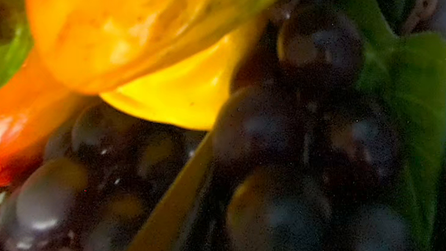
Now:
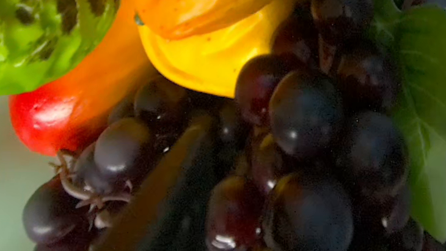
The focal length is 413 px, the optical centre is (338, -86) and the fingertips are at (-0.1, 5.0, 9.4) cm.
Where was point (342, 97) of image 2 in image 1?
[328, 194]
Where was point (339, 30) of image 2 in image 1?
[318, 80]
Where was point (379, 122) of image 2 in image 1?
[382, 224]
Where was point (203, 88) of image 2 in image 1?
[157, 117]
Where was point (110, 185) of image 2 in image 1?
[39, 246]
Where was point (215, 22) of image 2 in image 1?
[148, 69]
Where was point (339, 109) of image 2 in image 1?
[327, 217]
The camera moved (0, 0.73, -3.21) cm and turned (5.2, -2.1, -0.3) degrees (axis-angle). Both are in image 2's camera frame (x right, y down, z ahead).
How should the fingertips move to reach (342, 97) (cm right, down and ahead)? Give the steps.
Same point in image 1: (328, 194)
Lens distortion: small
With the camera's turn undone = (328, 194) rotated by (-5.2, 2.1, 0.3) degrees = (341, 252)
Disparity in y = 252 - 97 = 155 px
Pixels from centre = 252 - (-86) = 338 px
Depth = (focal length * move down - pixels from centre * move ahead) / disparity = (413 * 0.73 - 338 * (-3.21)) / 155 = (301.49 - (-1084.98)) / 155 = 1386.47 / 155 = 8.9 cm
Right of the camera ~ 0.1 cm
Down from the camera ~ 3.7 cm
From the fingertips = (right, down, depth) - fingertips = (0.1, 3.7, 8.9) - (-0.1, 5.0, 9.4) = (0.2, -1.3, -0.5) cm
Would the fingertips close on that exact spot? maybe
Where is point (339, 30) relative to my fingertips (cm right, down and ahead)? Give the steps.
Same point in image 1: (318, 80)
Lens distortion: small
With the camera's turn undone = (318, 80) rotated by (-5.2, 2.1, 0.3) degrees = (332, 125)
Disparity in y = 125 - 30 = 95 px
Pixels from centre = 125 - (-86) = 211 px
Depth = (focal length * move down - pixels from centre * move ahead) / disparity = (413 * 0.73 - 211 * (-3.21)) / 95 = (301.49 - (-677.31)) / 95 = 978.8 / 95 = 10.3 cm
Right of the camera ~ 0.1 cm
Down from the camera ~ 2.7 cm
From the fingertips = (right, down, depth) - fingertips = (0.1, 2.7, 10.3) - (-0.1, 5.0, 9.4) = (0.2, -2.3, 0.9) cm
Would the fingertips close on that exact spot? no
